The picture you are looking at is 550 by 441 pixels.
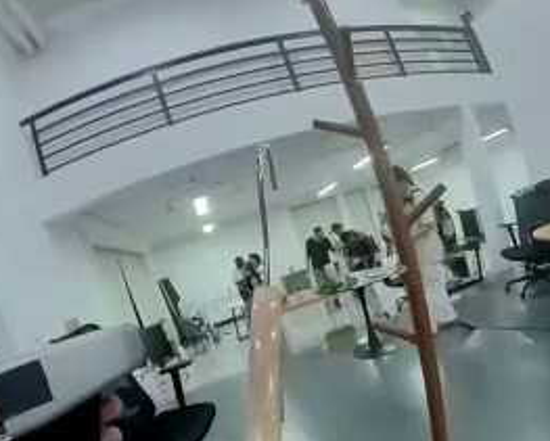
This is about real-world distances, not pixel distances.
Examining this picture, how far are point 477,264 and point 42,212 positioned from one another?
5.775 meters

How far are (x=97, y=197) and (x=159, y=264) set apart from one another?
415.5cm

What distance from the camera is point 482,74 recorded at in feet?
14.479

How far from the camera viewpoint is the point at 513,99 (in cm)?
418.5

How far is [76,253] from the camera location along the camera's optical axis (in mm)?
3906

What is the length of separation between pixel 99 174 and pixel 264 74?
2.353 metres

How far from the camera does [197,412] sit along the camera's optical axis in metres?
1.619

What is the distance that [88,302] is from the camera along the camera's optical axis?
369.2cm

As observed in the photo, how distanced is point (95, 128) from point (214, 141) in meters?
1.486

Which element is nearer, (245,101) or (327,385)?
(327,385)

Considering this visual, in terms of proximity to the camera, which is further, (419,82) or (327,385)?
(419,82)

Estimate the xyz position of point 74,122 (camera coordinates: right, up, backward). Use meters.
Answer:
(-2.425, 1.341, -3.628)

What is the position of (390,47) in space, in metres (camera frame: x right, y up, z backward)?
(1.600, 2.527, -4.409)

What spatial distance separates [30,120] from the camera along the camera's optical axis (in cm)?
345.5

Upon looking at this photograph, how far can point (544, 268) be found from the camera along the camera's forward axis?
11.160ft

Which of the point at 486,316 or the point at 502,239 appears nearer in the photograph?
the point at 486,316

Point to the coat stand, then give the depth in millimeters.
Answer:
(402,226), 559 millimeters

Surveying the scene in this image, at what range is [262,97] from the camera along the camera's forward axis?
395.1cm
